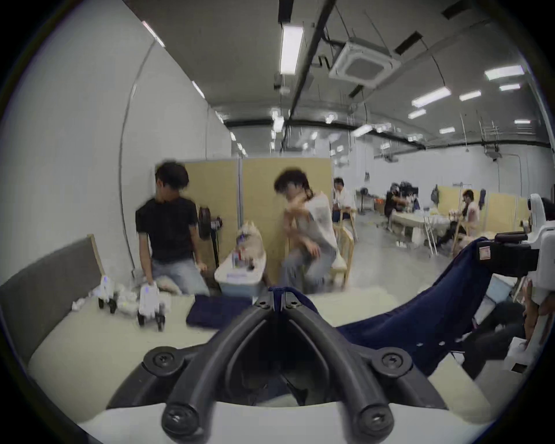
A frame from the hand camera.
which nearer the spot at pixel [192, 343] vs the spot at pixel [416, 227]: the spot at pixel [192, 343]
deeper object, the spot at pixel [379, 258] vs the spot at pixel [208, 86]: the spot at pixel [208, 86]
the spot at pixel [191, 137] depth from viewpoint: 239 centimetres
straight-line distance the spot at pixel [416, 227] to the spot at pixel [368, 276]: 207 centimetres
